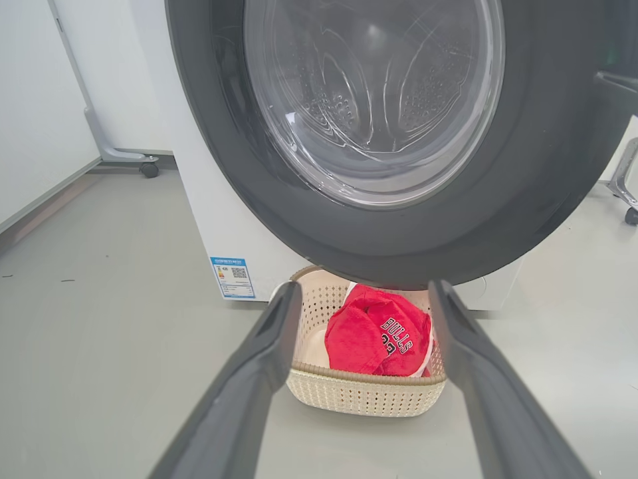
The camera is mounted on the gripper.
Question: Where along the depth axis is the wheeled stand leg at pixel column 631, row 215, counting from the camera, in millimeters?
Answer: 847

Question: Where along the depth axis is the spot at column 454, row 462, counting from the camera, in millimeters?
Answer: 423

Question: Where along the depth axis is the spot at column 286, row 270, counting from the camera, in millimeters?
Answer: 552

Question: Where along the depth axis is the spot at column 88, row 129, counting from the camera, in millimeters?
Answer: 1147

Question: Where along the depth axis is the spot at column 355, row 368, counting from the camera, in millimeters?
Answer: 442

